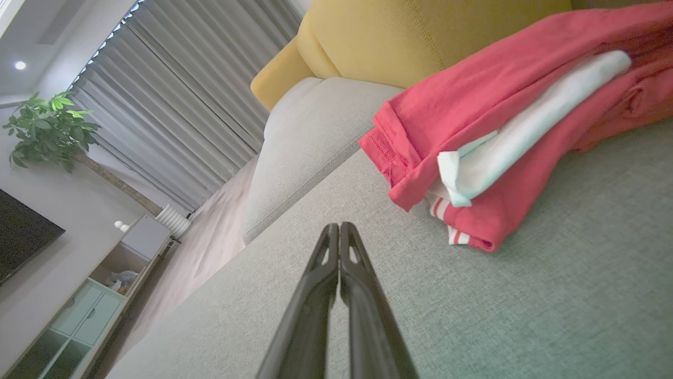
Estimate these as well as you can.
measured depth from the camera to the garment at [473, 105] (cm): 17.3
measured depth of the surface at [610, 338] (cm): 10.3
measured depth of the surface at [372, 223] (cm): 24.1
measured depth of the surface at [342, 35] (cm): 87.0
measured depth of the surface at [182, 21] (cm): 281.3
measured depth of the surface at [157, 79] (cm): 302.6
